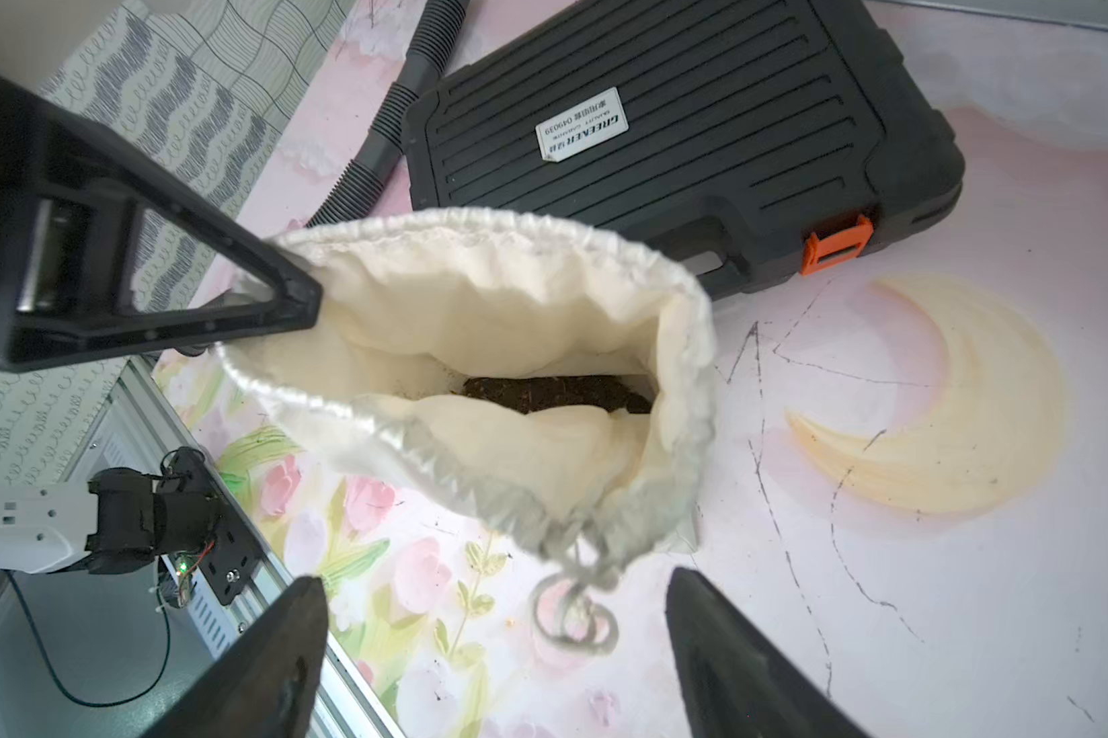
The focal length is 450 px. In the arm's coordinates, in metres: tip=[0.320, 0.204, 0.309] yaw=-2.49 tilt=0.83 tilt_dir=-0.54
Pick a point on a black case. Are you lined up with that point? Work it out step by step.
Black case: at (788, 140)
Going straight down, the gripper lands at: (638, 519)
Error right in the image ≈ 0.123 m
Error up in the image ≈ 0.229 m
Image right, in the arm's axes = (cos(yaw), sin(yaw)) = (cos(-2.49), sin(-2.49)) = (-0.795, -0.606)
Image up, in the arm's axes = (-sin(yaw), cos(yaw)) = (0.606, -0.795)
Move = error right · image right + error up · image up = 0.123 · (-0.795, -0.606) + 0.229 · (0.606, -0.795) = (0.041, -0.257) m
New position = tip + move = (0.320, 0.204) + (0.041, -0.257) = (0.361, -0.053) m
Length of the move = √(0.041² + (-0.257)²) = 0.260 m
Lined up (within 0.02 m)? 0.260 ≥ 0.02, so no
